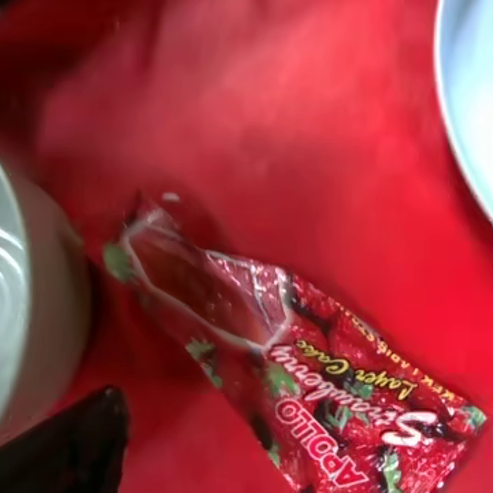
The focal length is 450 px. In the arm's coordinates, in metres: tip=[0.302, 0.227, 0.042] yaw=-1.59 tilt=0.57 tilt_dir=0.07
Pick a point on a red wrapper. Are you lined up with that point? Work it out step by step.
Red wrapper: at (363, 429)
Going straight down, the gripper lands at: (321, 375)
Offset right in the image: about 0.013 m
Offset up in the image: about -0.017 m
Image right, in the arm's axes = (cos(yaw), sin(yaw)) = (cos(-1.59), sin(-1.59)) = (-0.019, -1.000)
Image up, in the arm's axes = (-sin(yaw), cos(yaw)) = (1.000, -0.019)
Move = offset right * image right + offset up * image up = 0.013 * (-0.019, -1.000) + (-0.017) * (1.000, -0.019) = (-0.017, -0.013) m
Goal = tip + move = (0.302, 0.227) + (-0.017, -0.013) = (0.285, 0.214) m
Length of the move = sqrt((-0.017)^2 + (-0.013)^2) = 0.021 m
Lined up (within 0.02 m)? 0.021 >= 0.02, so no
